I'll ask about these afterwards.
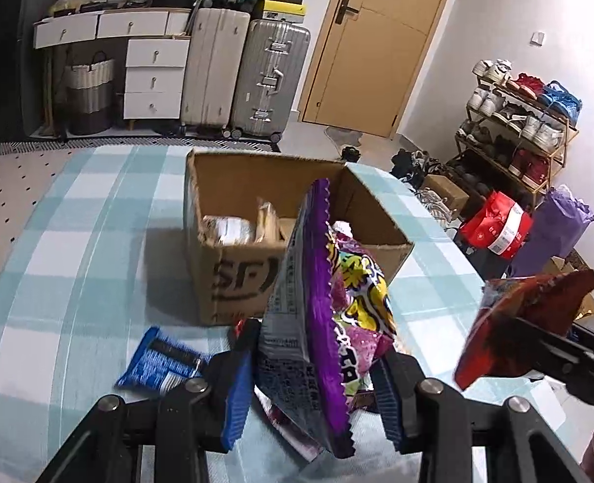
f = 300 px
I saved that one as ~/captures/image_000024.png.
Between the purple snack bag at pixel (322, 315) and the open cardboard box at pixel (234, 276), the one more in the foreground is the purple snack bag.
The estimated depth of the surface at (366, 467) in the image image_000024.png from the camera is one hundred ninety-six millimetres.
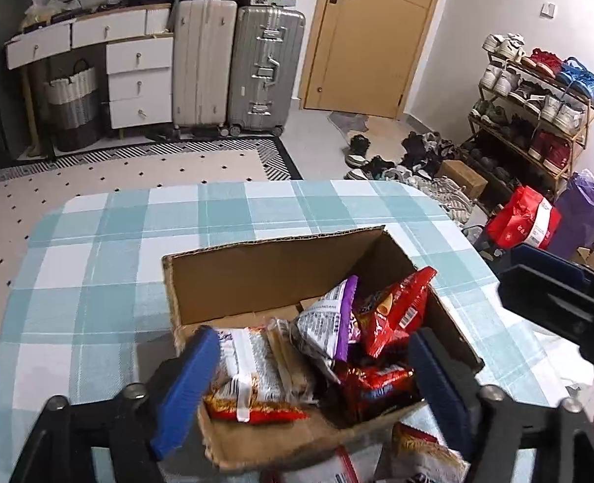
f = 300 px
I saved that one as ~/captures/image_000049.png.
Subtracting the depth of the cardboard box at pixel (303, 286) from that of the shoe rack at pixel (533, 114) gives seven hundred fifty-nine millimetres.
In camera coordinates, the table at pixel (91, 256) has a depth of three hundred nineteen millimetres.
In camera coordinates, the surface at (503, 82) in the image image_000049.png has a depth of one thousand one hundred forty-seven millimetres.
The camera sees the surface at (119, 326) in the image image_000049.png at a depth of two hundred sixty-five millimetres.
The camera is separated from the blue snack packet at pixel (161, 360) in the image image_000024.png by two hundred eight millimetres.
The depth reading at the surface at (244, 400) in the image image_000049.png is two hundred millimetres.
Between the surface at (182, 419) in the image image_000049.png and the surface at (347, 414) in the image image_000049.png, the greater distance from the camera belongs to the surface at (347, 414) in the image image_000049.png.
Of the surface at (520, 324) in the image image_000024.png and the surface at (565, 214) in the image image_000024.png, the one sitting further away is the surface at (565, 214) in the image image_000024.png.
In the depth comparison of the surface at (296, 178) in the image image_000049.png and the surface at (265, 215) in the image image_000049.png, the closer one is the surface at (265, 215) in the image image_000049.png.
